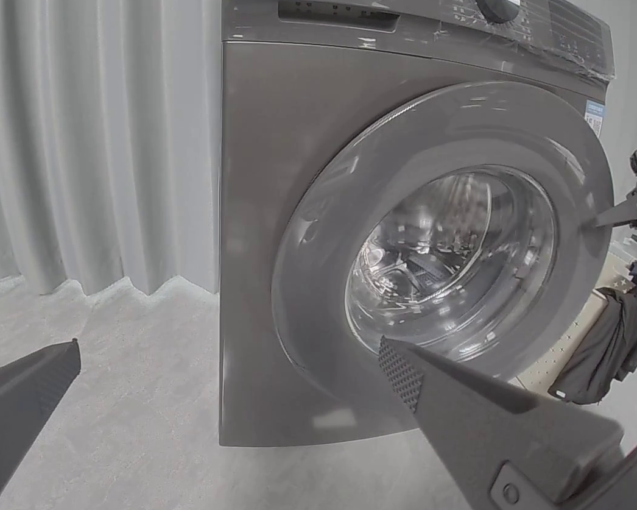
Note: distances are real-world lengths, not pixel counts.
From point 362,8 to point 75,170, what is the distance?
815mm

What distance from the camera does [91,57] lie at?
0.561m

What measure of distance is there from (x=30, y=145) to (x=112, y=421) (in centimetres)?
75.6

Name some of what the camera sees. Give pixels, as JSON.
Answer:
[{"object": "clothes", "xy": [620, 333]}]

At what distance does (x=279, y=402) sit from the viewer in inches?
20.89

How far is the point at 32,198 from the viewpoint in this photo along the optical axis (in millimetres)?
655

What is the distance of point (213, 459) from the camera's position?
583 mm

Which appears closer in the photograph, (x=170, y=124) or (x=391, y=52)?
(x=391, y=52)

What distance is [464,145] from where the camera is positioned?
0.343m

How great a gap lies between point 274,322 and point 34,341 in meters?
0.758

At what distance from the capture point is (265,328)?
426 millimetres

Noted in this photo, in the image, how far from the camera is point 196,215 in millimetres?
851

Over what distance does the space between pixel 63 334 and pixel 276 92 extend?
0.890 metres

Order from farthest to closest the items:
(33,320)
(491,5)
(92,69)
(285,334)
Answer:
1. (33,320)
2. (92,69)
3. (285,334)
4. (491,5)

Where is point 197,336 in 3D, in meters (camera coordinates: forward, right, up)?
(0.848, -0.325, -0.237)

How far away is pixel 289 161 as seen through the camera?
12.47 inches

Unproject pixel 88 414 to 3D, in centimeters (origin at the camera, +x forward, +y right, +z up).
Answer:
(56.6, -47.3, -38.7)
